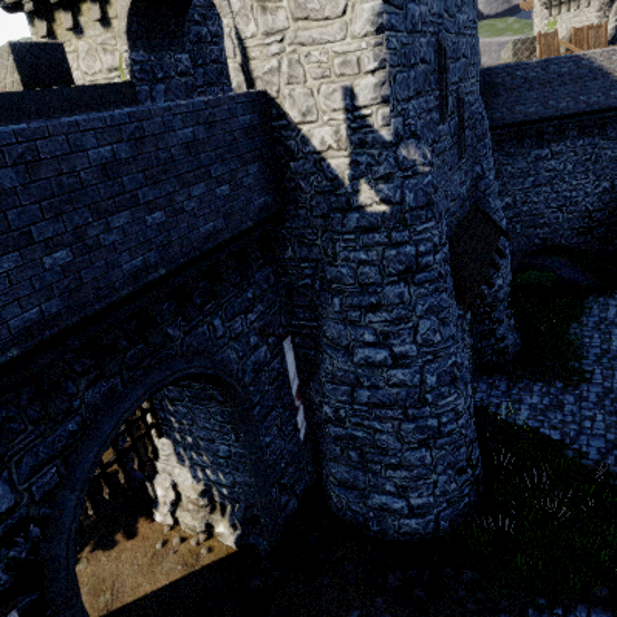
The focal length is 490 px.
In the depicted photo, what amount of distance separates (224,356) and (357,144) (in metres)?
5.30

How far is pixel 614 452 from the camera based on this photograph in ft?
47.4

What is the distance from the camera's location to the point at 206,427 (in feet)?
41.0

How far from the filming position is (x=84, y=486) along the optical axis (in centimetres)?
750

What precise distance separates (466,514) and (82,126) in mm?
12497

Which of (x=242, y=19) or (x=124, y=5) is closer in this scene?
(x=242, y=19)

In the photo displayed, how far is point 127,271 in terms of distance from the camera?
7.56 meters

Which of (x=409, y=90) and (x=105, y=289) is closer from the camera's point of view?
(x=105, y=289)

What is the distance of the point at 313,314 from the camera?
12612mm

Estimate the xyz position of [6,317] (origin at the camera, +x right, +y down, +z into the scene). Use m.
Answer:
(-3.68, 0.11, 5.98)

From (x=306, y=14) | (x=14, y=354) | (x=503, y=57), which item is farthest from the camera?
(x=503, y=57)

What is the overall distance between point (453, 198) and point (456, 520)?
29.2 feet

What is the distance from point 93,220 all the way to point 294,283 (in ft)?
20.2

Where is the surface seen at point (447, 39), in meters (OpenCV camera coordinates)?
(3.67, -7.11, 12.86)

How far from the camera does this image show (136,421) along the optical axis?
41.1ft

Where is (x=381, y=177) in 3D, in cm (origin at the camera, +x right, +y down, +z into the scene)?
(151, -275, 1022)

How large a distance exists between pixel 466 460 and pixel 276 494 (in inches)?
197

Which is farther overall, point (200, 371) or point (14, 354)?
point (200, 371)

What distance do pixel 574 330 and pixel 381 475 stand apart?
1273 cm

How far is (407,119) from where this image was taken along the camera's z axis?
10.2 metres

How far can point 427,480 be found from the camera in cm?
1244

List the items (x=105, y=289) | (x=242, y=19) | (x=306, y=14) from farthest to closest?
(x=242, y=19) > (x=306, y=14) > (x=105, y=289)

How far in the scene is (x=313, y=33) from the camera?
9.57 meters
